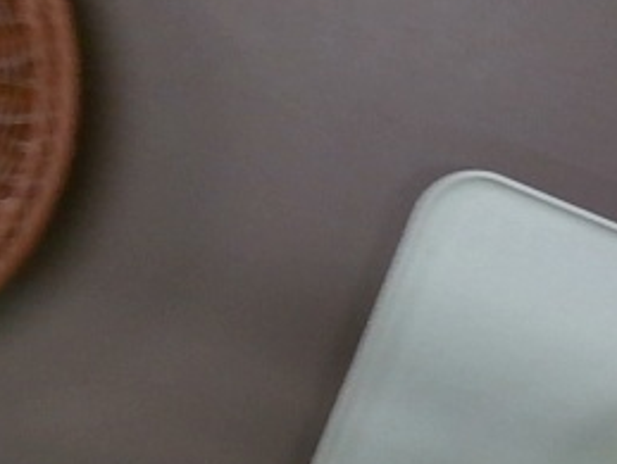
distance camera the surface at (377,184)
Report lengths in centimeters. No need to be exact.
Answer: It's roughly 49 centimeters from the lens.
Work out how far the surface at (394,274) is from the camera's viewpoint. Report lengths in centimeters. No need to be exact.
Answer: The surface at (394,274) sits about 49 centimeters away.
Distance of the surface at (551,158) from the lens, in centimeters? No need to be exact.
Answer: Maybe 48 centimeters.
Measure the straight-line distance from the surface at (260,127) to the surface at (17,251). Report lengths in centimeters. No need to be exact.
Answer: Around 13 centimeters, point to point.
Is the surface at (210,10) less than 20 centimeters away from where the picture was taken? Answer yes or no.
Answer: No
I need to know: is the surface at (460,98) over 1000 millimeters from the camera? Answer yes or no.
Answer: No
